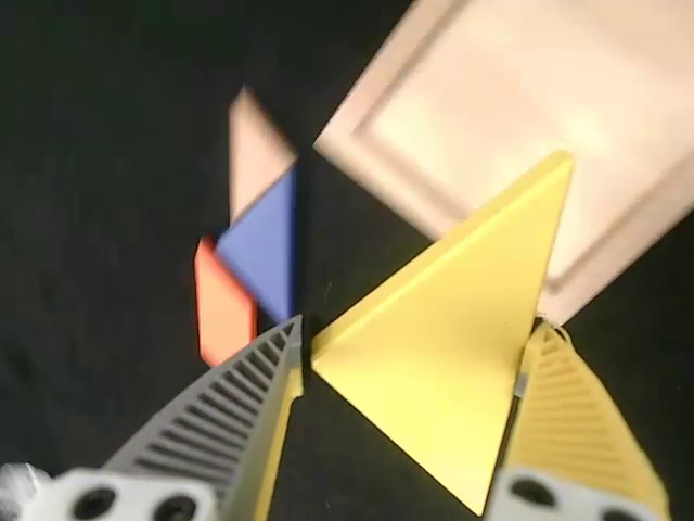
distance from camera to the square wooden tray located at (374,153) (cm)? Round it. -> 19 cm or so.
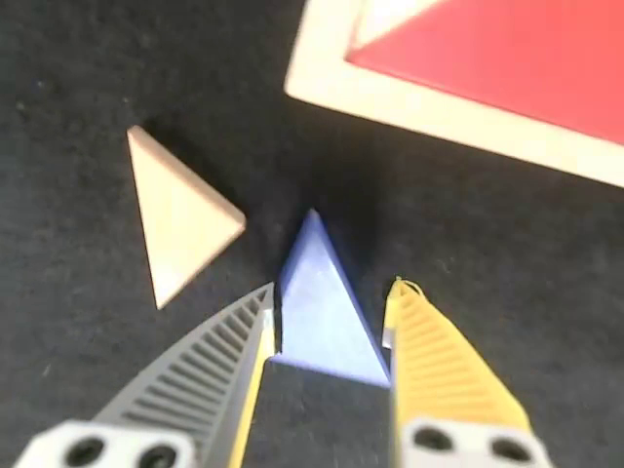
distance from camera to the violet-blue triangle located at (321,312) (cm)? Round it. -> 13 cm or so.
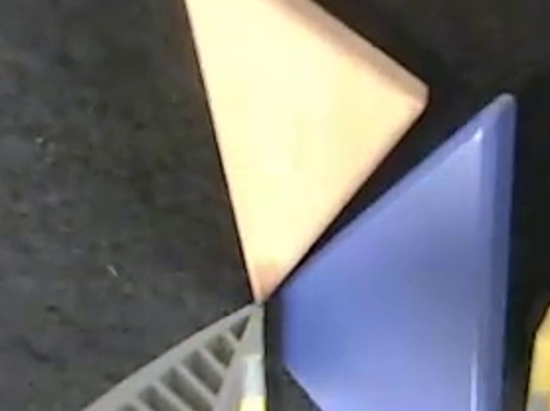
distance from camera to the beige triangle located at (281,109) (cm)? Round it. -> 11 cm or so.
